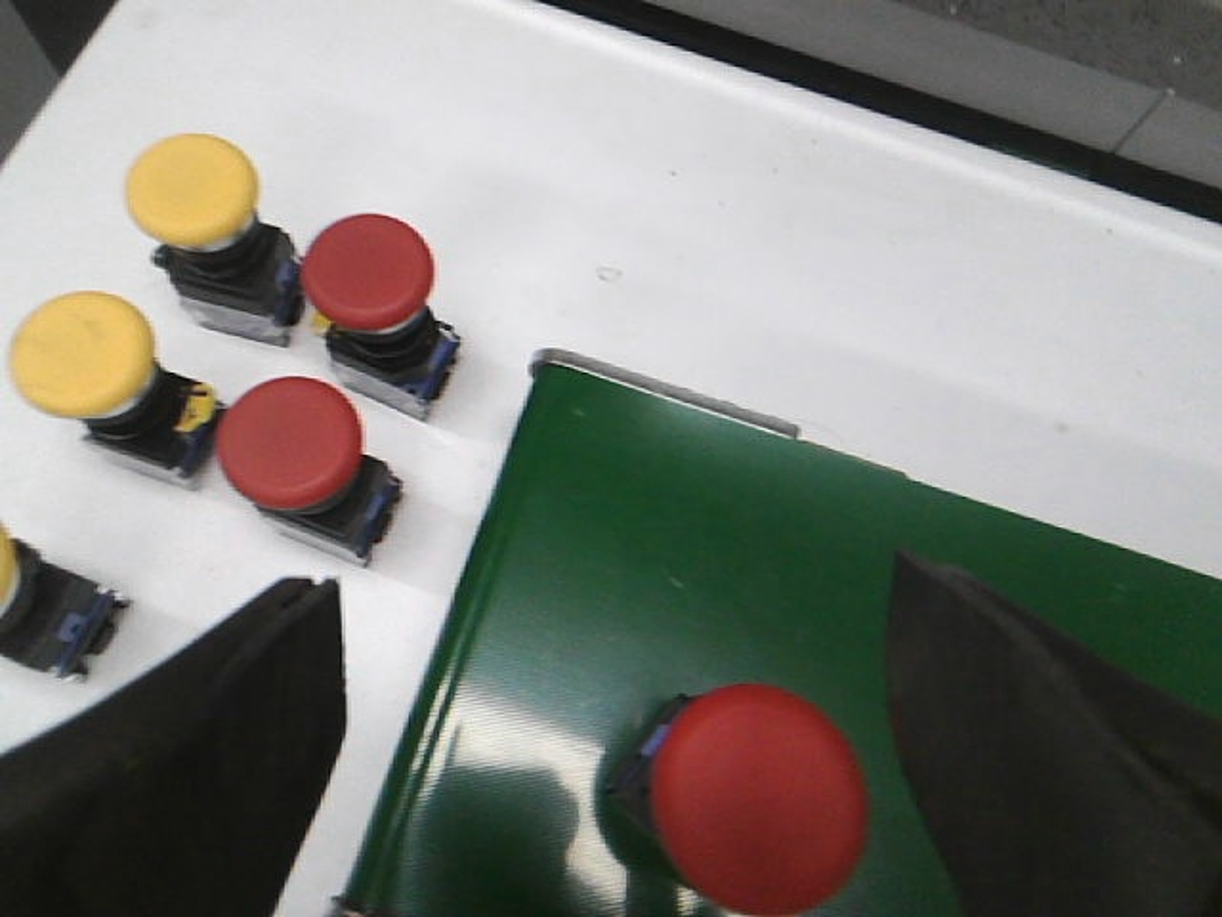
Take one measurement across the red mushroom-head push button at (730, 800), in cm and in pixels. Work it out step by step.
Actual size ≈ 3.8 cm
Edges: (650, 800), (867, 800)
Apparent size = 867 - 650 = 217 px
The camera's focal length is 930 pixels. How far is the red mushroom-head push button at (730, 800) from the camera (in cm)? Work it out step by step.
Depth = focal length × actual size / apparent size = 930 × 3.8 / 217 = 16.3 cm
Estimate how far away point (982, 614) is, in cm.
9.6
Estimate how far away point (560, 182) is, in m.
0.380
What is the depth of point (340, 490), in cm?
25.5
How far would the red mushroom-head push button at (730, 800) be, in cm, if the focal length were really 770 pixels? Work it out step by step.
Depth = focal length × actual size / apparent size = 770 × 3.8 / 217 = 13.5 cm
